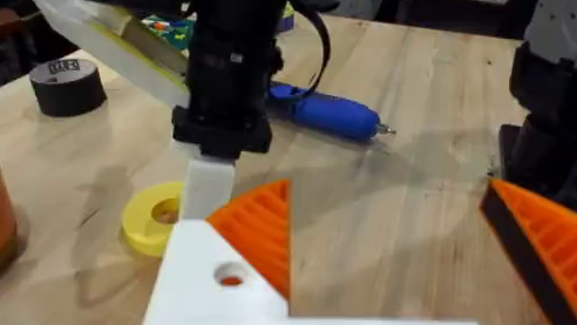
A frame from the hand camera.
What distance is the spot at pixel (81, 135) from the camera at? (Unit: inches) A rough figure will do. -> 21
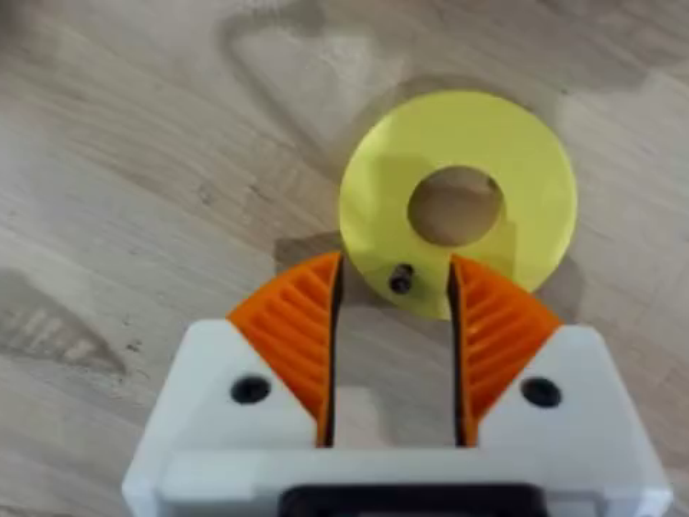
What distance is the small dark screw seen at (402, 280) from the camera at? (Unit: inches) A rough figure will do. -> 8
